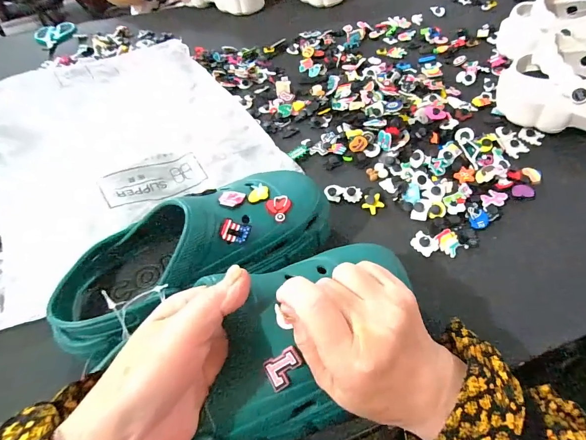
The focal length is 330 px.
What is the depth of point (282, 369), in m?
0.216
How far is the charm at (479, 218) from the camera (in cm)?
37.9
